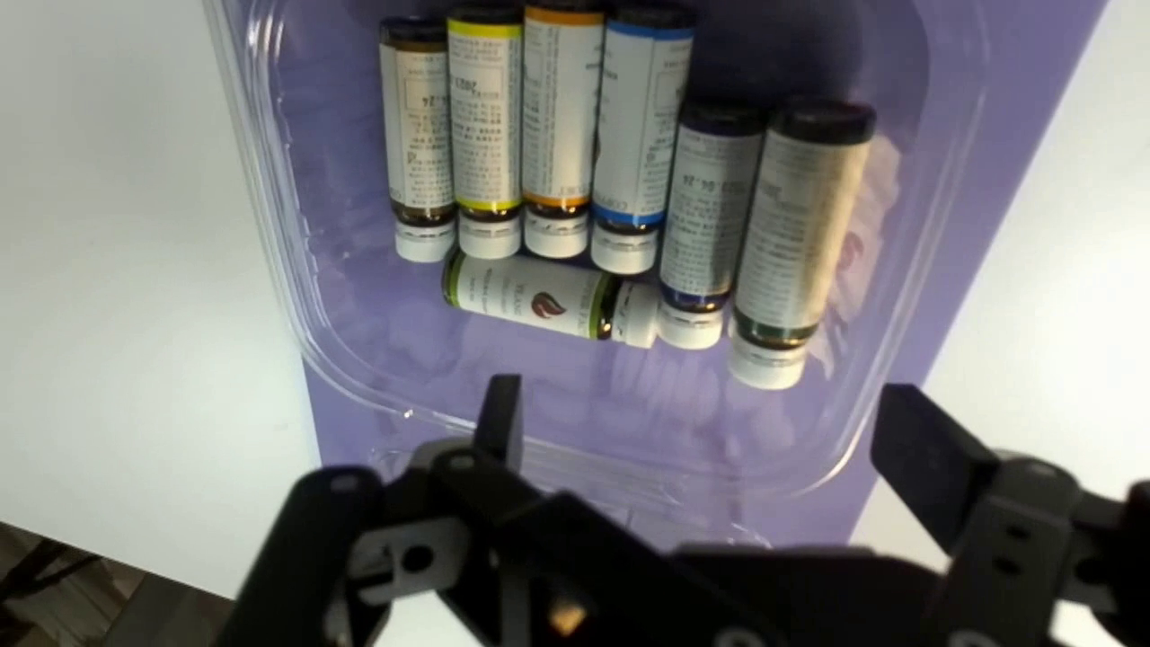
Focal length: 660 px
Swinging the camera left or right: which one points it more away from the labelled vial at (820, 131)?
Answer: Left.
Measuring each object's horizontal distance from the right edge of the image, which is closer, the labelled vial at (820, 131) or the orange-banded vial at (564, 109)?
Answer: The labelled vial.
